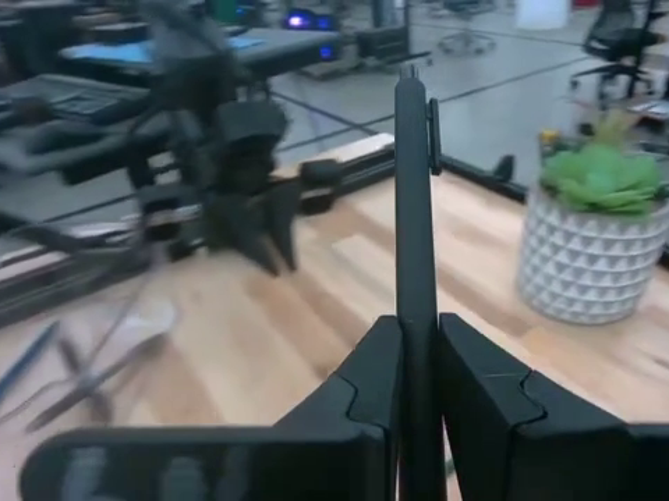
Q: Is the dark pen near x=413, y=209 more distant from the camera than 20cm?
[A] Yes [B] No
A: [B]
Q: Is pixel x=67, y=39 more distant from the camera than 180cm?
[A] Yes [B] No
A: [A]
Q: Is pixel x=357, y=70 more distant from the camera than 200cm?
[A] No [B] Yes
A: [B]
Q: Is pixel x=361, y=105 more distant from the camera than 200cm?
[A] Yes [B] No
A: [A]
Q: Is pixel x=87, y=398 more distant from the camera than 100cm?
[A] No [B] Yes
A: [A]
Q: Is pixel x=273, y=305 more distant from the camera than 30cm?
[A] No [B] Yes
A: [B]
